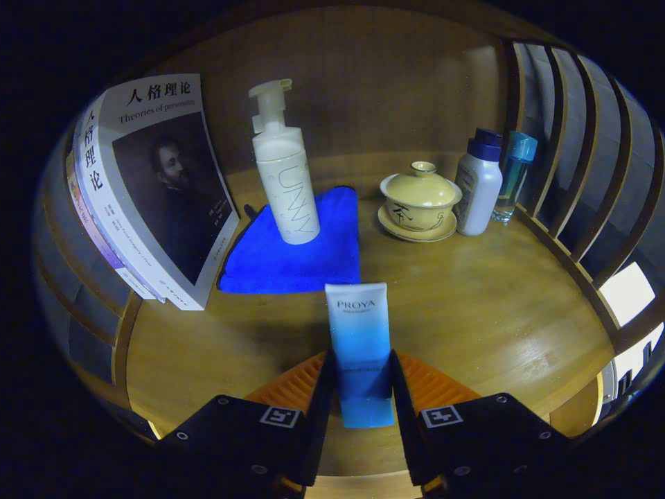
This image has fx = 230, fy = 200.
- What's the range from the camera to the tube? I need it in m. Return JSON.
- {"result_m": 0.113}
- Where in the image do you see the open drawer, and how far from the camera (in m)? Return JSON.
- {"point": null, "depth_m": null}
